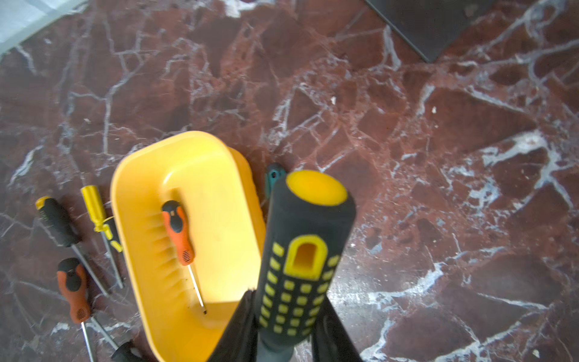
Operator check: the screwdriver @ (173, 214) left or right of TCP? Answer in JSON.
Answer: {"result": "left"}
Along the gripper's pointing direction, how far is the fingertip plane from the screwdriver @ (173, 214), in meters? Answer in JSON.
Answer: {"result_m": 0.156}
